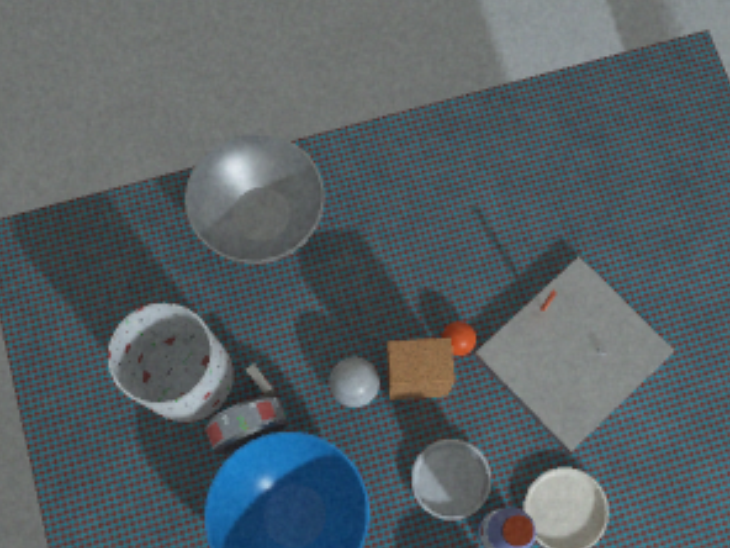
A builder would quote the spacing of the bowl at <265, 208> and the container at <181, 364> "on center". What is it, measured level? Approx. 0.21 metres.
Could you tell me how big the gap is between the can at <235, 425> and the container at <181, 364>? Approx. 0.02 metres.
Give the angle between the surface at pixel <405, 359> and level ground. Approx. 0 degrees.
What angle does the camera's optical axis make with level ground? Approx. 72 degrees.
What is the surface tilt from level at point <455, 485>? Approx. 0 degrees.
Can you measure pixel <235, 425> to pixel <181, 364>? Approx. 0.14 metres.
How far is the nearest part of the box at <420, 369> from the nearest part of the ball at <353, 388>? Approx. 0.01 metres.
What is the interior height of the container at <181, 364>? Approx. 0.12 metres.
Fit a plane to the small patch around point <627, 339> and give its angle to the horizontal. Approx. 0 degrees.
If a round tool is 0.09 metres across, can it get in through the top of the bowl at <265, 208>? Yes.
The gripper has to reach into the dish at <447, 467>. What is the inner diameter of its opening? Approx. 0.08 metres.
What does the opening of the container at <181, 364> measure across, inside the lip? Approx. 0.10 metres.
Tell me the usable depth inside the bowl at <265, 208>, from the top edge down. Approx. 0.05 metres.
